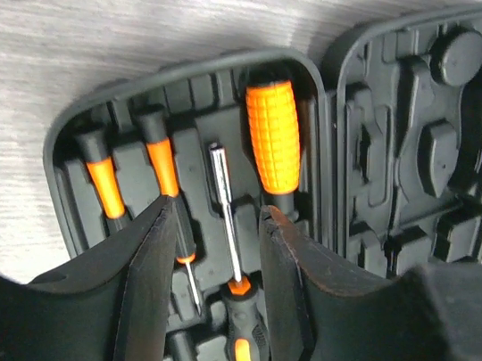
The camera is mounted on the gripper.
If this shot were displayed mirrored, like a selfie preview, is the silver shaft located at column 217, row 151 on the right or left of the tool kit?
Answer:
Right.
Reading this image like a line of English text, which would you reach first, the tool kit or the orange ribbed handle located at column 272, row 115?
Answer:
The orange ribbed handle.
